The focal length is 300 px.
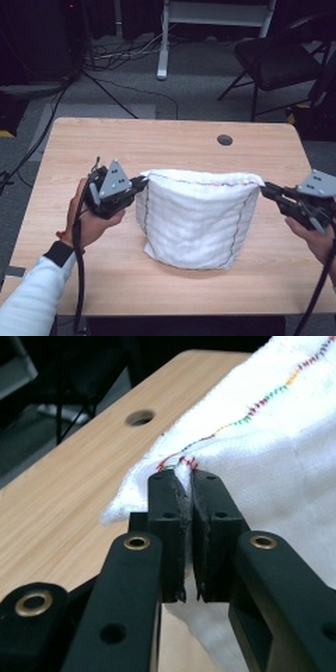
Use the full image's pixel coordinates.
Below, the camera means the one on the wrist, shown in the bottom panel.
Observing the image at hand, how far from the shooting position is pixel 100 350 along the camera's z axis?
4.703 ft

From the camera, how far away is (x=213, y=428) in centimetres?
13.2

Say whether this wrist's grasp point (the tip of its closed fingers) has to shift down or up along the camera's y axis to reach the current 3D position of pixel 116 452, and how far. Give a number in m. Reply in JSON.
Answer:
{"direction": "up", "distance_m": 0.077}

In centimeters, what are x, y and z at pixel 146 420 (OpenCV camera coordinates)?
(-3.6, -13.7, 50.0)

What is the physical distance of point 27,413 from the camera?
2231 millimetres

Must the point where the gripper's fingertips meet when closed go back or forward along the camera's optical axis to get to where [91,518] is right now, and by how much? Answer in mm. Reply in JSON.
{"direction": "forward", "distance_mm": 250}

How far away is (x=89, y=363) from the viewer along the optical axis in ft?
4.455

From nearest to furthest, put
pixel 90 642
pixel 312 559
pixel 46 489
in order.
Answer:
pixel 90 642 → pixel 312 559 → pixel 46 489

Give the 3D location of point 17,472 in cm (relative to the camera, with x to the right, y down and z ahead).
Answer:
(-86.1, -18.0, 171.3)

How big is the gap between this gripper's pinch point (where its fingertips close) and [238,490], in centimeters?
2.4

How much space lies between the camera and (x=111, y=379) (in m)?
1.302

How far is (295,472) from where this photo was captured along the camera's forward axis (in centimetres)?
13.2

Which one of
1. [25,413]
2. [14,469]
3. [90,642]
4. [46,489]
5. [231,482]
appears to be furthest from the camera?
[25,413]

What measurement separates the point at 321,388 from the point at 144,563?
137 millimetres

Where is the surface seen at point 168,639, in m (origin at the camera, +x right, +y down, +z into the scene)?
(0.000, 0.110, 0.247)

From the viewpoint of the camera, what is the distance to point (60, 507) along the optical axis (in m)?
0.387

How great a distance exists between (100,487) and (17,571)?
14.1 cm

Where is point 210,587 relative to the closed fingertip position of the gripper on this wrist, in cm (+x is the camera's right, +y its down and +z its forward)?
(0.4, 2.1, -2.7)

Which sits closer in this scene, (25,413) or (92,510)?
(92,510)

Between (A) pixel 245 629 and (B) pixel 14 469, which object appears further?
(B) pixel 14 469

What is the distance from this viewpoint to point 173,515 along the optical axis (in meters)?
0.085

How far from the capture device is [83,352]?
1470 mm

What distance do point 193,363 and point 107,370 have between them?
79.2cm

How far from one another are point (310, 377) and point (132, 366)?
4.084 ft

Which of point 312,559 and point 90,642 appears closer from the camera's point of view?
point 90,642

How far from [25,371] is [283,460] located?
6.424 feet

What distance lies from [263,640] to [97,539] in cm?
28.7
